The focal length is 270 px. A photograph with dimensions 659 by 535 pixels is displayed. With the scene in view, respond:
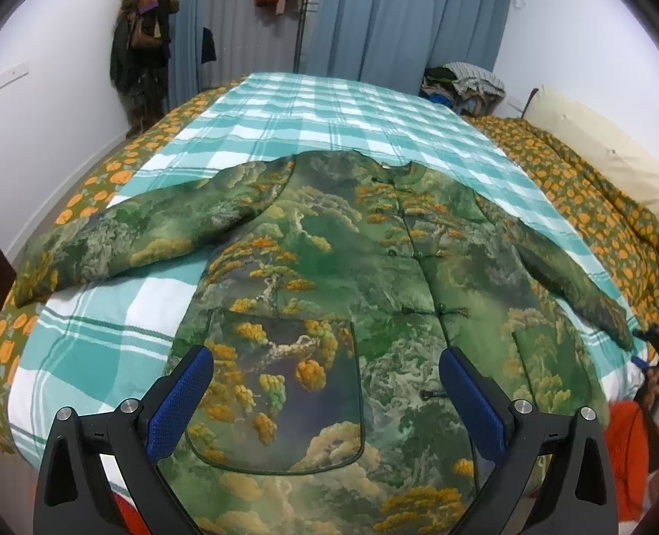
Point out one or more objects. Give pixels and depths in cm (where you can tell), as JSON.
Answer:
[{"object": "green jacket", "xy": [349, 262], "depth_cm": 31.9}, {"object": "pillow", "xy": [599, 130]}, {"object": "orange-flowered quilt", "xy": [590, 191]}]

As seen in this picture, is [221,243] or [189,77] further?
[189,77]

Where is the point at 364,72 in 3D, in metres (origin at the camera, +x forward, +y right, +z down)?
(1.897, 0.315, -1.706)

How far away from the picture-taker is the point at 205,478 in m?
0.130

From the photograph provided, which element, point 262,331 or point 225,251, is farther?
point 225,251

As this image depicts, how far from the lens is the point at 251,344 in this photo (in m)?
0.220

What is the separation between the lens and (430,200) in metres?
0.457

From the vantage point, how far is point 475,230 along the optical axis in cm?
41.5

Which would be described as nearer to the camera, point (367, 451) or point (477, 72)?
point (367, 451)

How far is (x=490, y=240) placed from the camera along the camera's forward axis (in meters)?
0.404

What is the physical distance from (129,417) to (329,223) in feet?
1.099

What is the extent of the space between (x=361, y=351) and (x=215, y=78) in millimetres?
4273

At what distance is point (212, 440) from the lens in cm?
15.4

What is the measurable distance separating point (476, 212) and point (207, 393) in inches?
20.37

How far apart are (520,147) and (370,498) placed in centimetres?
149.0

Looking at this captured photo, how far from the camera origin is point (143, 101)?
5.137 feet

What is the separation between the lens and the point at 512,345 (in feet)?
0.827

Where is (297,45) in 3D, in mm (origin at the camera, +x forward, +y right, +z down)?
(1893, -294, -2101)
